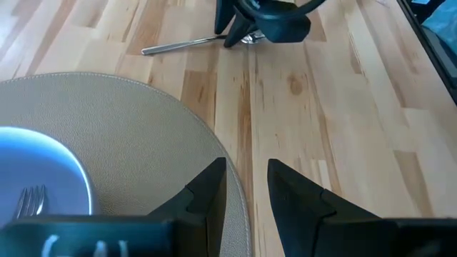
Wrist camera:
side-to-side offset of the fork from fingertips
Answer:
18.9 centimetres left
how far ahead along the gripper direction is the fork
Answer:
7.2 centimetres
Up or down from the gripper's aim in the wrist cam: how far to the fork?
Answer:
7.3 centimetres down
